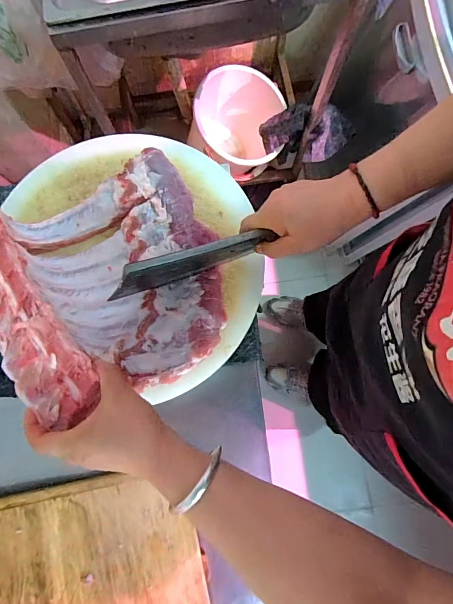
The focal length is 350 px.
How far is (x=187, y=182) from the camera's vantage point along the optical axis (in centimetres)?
50.9

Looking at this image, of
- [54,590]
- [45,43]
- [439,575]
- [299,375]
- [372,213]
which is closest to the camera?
[439,575]

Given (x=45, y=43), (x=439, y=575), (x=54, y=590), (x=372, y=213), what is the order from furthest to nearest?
(x=45, y=43) > (x=54, y=590) > (x=372, y=213) > (x=439, y=575)

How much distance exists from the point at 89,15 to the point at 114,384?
61.2 cm

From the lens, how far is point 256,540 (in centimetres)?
27.4

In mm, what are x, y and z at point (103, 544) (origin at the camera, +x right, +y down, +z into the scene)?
(-162, 317, 455)

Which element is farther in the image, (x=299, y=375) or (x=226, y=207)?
(x=299, y=375)

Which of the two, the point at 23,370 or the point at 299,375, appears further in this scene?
the point at 299,375

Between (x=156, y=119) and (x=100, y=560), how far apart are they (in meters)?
1.397

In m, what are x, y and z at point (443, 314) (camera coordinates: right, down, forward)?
(0.126, 0.007, 0.212)

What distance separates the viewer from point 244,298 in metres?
0.486

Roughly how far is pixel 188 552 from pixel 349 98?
1.346 m

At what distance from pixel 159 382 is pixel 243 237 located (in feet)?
0.669

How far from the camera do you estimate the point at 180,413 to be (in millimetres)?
540

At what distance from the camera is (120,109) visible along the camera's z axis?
1317 millimetres

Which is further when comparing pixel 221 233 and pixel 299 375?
pixel 299 375

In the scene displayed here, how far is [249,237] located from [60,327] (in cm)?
22.9

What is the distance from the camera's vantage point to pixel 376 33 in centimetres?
104.0

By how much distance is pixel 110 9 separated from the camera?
0.563 meters

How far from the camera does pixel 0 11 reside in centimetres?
63.1

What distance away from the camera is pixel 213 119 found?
1303 millimetres

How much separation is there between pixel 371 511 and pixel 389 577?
1131mm

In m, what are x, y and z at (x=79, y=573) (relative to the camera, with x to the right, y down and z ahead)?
(-0.191, 0.351, 0.450)
